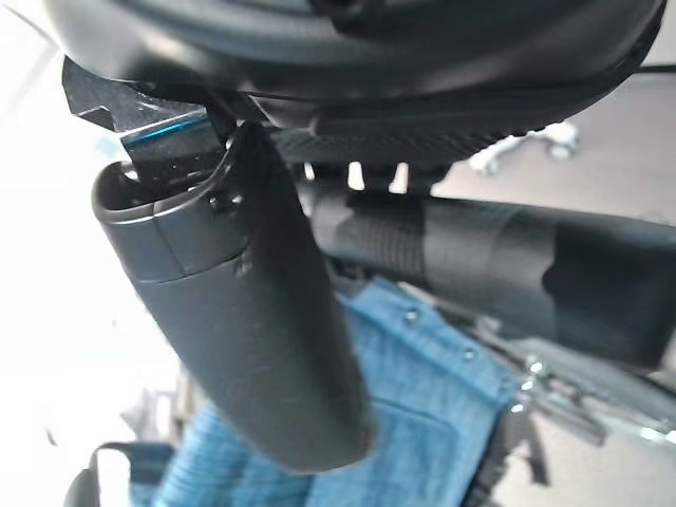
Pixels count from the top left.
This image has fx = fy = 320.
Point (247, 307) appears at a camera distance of 6 centimetres.
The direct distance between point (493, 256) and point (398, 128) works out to 4 centimetres.
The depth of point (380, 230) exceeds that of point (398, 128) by 4 centimetres.
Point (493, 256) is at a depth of 8 centimetres.
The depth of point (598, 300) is 7 centimetres.
